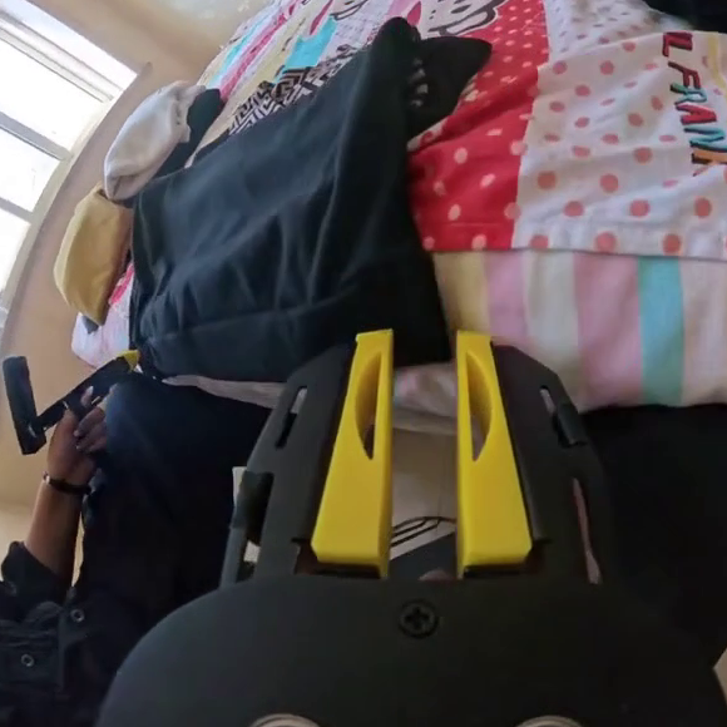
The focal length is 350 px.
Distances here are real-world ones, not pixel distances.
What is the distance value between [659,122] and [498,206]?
0.385 feet

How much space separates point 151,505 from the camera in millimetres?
491

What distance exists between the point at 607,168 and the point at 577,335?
94 mm

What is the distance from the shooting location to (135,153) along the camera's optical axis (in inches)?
27.19

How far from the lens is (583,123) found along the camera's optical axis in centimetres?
15.1

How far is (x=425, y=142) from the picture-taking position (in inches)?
8.22

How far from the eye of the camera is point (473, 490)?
6.9cm

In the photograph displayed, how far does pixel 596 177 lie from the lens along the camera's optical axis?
0.143 metres

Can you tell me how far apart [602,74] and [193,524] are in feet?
2.340

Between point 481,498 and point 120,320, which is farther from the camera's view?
point 120,320

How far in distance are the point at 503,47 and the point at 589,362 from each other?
306 millimetres

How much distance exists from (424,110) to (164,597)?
635 mm

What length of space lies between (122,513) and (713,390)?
27.29 inches

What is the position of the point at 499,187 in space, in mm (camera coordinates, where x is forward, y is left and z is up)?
(171, -74, 99)

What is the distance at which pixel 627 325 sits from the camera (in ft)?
0.474

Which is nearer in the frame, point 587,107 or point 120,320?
point 587,107

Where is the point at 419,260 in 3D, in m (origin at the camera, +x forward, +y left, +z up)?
(0.195, -0.031, 0.060)

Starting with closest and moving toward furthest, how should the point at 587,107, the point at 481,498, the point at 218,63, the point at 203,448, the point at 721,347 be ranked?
the point at 481,498 < the point at 721,347 < the point at 587,107 < the point at 203,448 < the point at 218,63

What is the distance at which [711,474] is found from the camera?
0.398 feet

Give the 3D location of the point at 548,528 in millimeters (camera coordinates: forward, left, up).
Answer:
(59, -35, -33)

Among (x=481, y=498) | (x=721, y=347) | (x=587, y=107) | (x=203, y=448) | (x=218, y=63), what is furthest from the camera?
(x=218, y=63)

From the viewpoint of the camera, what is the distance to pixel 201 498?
54.1 centimetres

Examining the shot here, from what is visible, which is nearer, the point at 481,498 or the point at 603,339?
the point at 481,498
